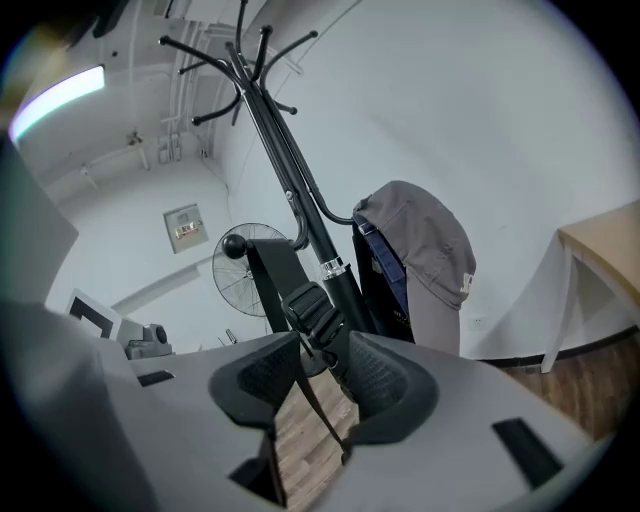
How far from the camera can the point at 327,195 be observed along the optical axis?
0.877 metres

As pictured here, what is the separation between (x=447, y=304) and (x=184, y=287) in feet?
7.889

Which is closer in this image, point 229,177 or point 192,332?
point 192,332

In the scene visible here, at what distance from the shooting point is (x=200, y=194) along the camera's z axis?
179.4 centimetres

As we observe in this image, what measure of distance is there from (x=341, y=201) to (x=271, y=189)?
0.768 meters

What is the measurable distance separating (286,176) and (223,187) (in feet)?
8.304

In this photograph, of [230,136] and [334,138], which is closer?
[334,138]

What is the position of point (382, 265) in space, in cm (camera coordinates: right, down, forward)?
(8.1, 0.9, 19.1)

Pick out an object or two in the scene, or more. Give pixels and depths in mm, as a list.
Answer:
- gray garment (425, 249): 168 mm

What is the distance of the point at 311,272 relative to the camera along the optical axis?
1.290 metres

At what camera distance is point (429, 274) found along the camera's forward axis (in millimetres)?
166

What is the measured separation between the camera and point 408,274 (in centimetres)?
17.7

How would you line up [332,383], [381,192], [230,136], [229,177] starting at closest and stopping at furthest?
[381,192], [332,383], [230,136], [229,177]

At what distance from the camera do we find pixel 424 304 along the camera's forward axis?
16.5 cm

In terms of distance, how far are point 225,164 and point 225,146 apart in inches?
10.31

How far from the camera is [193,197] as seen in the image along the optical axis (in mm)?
1730

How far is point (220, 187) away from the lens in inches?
77.83

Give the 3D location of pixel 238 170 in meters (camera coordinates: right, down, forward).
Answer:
(-1.009, -1.086, 1.565)
